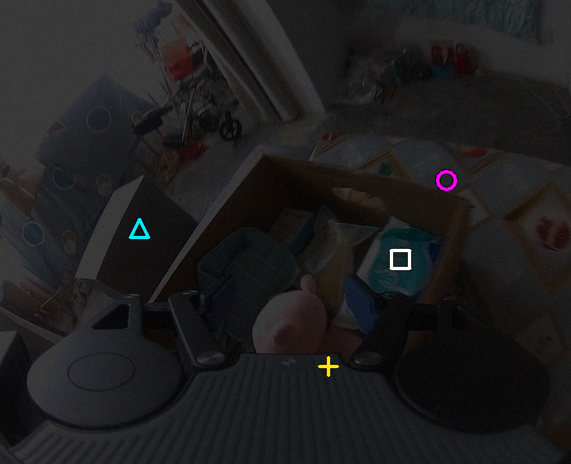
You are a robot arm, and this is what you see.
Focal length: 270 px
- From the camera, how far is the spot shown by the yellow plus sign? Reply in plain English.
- Estimated at 5 centimetres.
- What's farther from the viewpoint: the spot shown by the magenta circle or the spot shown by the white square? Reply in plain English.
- The more distant is the spot shown by the magenta circle.
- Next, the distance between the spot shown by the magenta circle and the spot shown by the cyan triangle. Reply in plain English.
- Just about 124 centimetres.
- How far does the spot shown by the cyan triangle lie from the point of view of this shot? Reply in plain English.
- It's roughly 114 centimetres from the lens.
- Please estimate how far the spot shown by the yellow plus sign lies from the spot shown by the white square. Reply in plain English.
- Looks like 25 centimetres.
